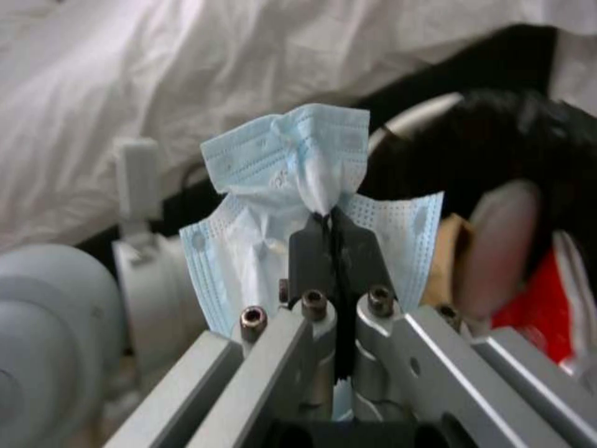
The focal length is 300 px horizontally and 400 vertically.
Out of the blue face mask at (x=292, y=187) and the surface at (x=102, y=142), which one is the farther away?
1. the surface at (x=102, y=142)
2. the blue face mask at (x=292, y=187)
1
